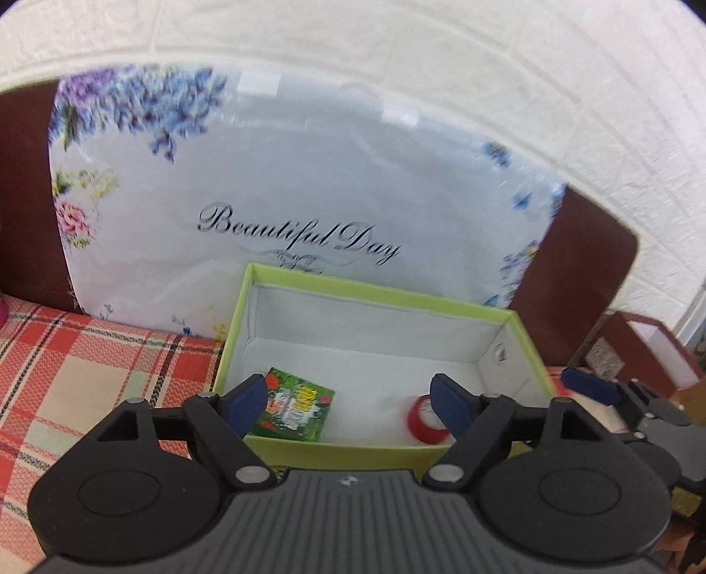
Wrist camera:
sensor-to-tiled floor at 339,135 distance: Not in frame
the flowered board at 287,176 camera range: 23.4 centimeters
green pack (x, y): 295,408
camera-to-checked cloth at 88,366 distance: 23.5 centimeters
